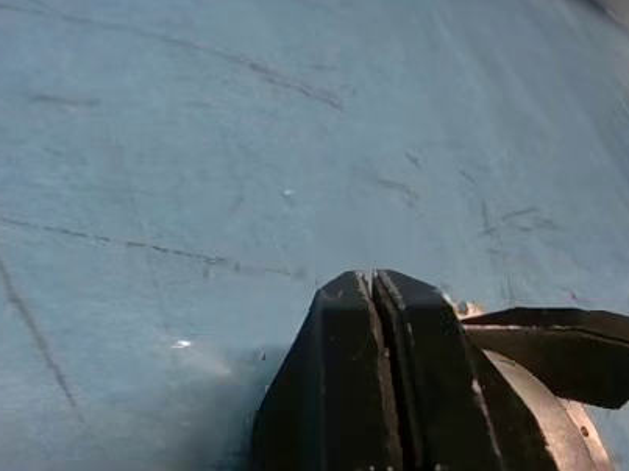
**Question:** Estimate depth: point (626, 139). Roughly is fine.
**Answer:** 0.48m

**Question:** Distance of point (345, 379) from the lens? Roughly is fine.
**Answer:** 0.07m

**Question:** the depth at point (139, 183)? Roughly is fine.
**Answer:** 0.18m

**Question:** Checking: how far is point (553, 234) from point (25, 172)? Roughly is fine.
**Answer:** 0.25m

